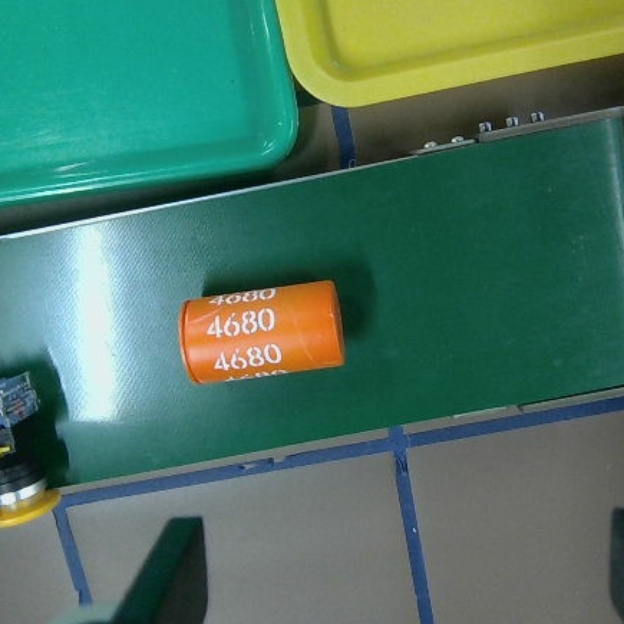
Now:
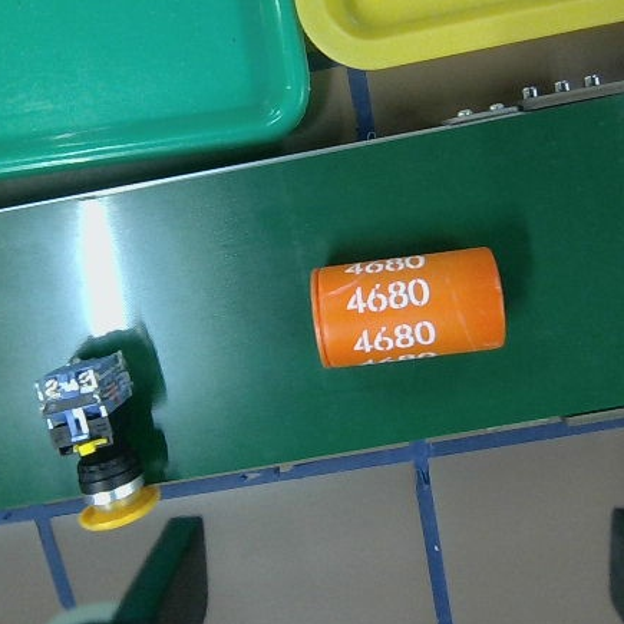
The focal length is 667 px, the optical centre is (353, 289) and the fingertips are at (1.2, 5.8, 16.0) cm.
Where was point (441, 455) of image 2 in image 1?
[417, 445]
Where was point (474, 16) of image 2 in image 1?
[437, 61]
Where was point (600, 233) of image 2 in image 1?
[538, 248]
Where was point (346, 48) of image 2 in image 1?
[329, 88]
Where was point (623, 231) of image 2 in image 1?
[560, 247]
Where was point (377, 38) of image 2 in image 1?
[356, 79]
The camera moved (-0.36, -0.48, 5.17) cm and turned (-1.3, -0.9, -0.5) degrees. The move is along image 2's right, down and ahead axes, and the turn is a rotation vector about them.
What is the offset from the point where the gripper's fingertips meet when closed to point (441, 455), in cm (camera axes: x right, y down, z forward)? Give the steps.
In image 1: (417, 445)
Lens distortion: small
With the camera's turn undone = (417, 445) rotated by (1.3, 0.9, 0.5) degrees = (426, 430)
Disparity in y = 430 - 455 = -25 px
Pixels from centre = 430 - 289 = 141 px
Depth = (focal length · move down - pixels from centre · move ahead) / disparity = (667 · (-0.48) - 141 · 5.17) / (-25) = (-320.16 - 728.97) / (-25) = -1049.13 / (-25) = 42.0 cm
Right of the camera = (x - centre x) · depth / focal length = (441 - 353) · 42.0 / 667 = 5.5 cm
Down from the camera = (y - centre y) · depth / focal length = (455 - 289) · 42.0 / 667 = 10.5 cm
Offset = (right, down, depth) - fingertips = (5.5, 10.5, 42.0) - (1.2, 5.8, 16.0) = (4.3, 4.7, 26.0) cm
Between the fingers? no
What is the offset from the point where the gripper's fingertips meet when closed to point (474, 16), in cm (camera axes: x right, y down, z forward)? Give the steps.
In image 1: (437, 61)
Lens distortion: small
With the camera's turn undone = (437, 61) rotated by (1.3, 0.9, 0.5) degrees = (450, 44)
Disparity in y = 44 - 16 = 28 px
Pixels from centre = 44 - 289 = -245 px
Depth = (focal length · move down - pixels from centre · move ahead) / disparity = (667 · (-0.48) - (-245) · 5.17) / 28 = (-320.16 - (-1266.65)) / 28 = 946.49 / 28 = 33.8 cm
Right of the camera = (x - centre x) · depth / focal length = (474 - 353) · 33.8 / 667 = 6.1 cm
Down from the camera = (y - centre y) · depth / focal length = (16 - 289) · 33.8 / 667 = -13.8 cm
Offset = (right, down, depth) - fingertips = (6.1, -13.8, 33.8) - (1.2, 5.8, 16.0) = (4.9, -19.6, 17.8) cm
Between the fingers? no
